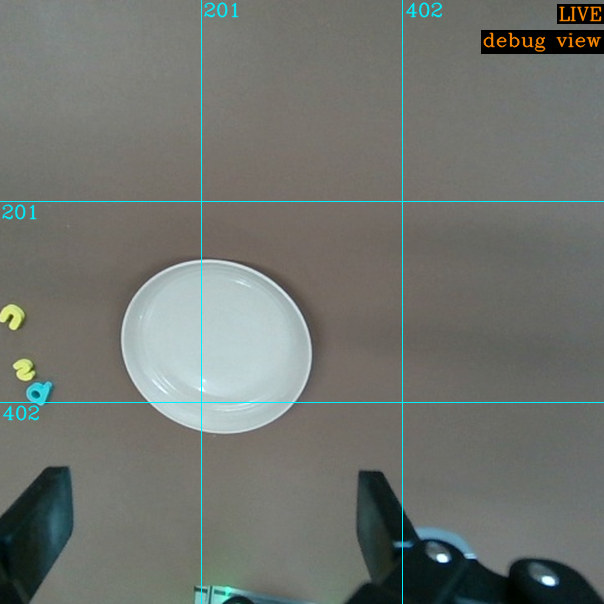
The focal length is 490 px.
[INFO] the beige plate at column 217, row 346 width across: 20 cm
